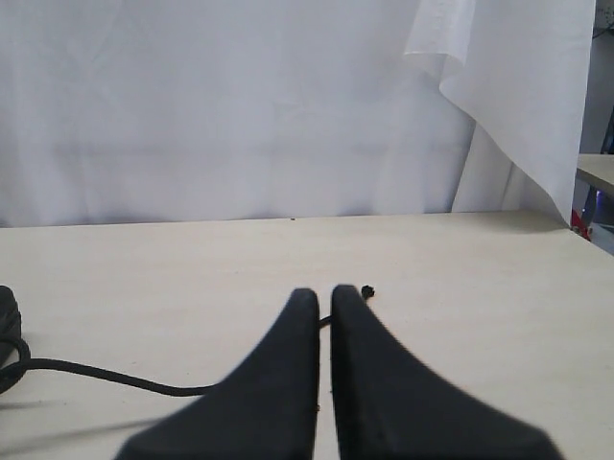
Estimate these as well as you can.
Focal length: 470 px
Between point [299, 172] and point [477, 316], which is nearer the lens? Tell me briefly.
Going with point [477, 316].
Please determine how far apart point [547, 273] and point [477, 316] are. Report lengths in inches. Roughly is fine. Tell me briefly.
Somewhere around 7 inches.
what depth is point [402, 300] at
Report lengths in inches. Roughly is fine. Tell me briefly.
22 inches, roughly.
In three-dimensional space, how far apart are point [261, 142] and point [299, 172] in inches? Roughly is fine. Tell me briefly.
Roughly 3 inches.
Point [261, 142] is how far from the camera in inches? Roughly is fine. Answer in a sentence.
Its depth is about 28 inches.
